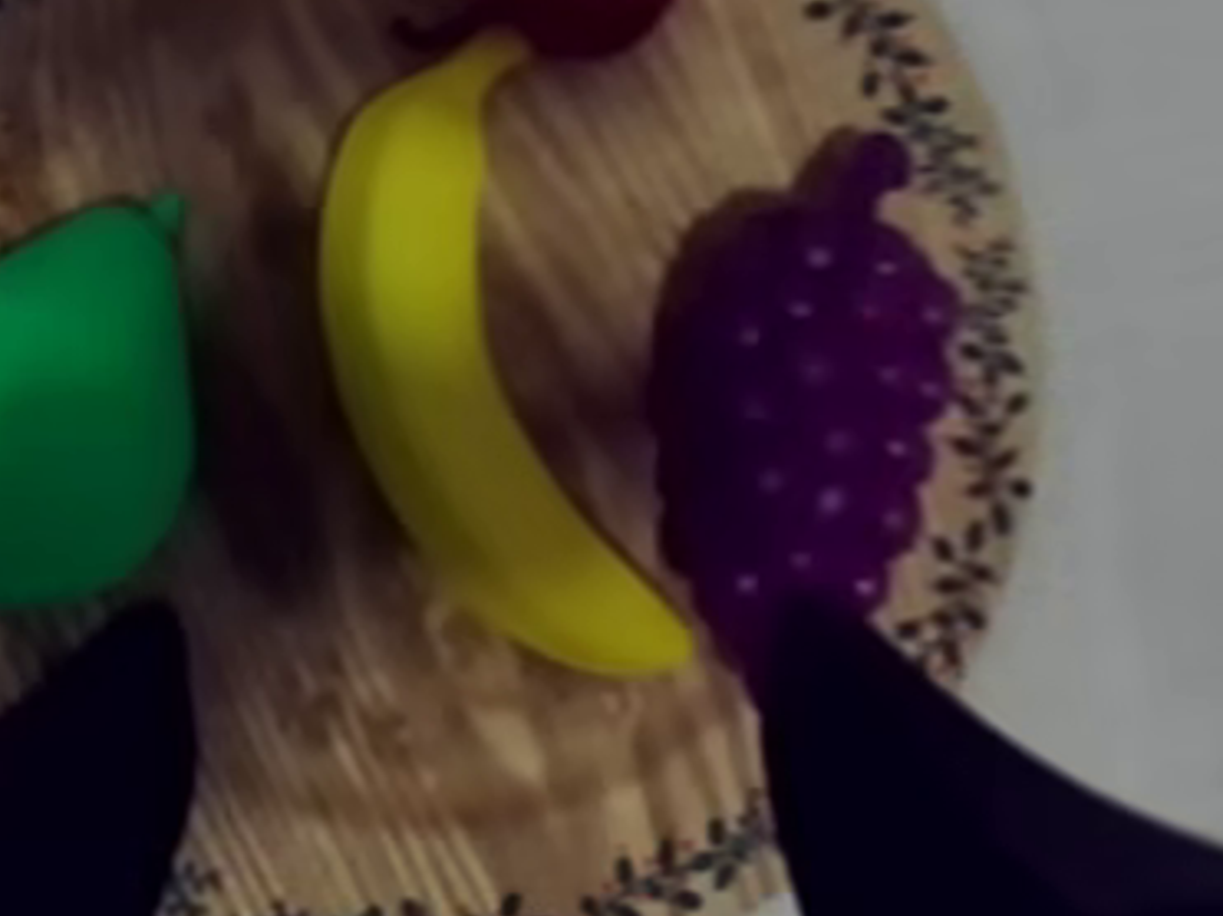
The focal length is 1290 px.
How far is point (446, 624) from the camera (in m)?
0.284
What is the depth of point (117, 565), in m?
0.228
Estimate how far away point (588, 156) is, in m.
0.289
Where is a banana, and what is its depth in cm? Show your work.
Location: (529, 565)
Edges: (396, 82), (555, 657)
Size in pixels = sqrt((555 - 396)**2 + (657 - 82)**2) = 597 px
True size ~ 12.3 cm
Distance from the camera = focal length * true size / size in pixels = 1290 * 12.3 / 597 = 26.6 cm
